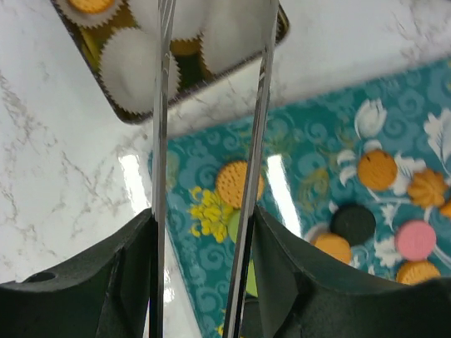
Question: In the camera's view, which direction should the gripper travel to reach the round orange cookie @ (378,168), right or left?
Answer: Right

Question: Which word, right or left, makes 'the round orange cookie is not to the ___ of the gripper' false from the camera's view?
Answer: Right

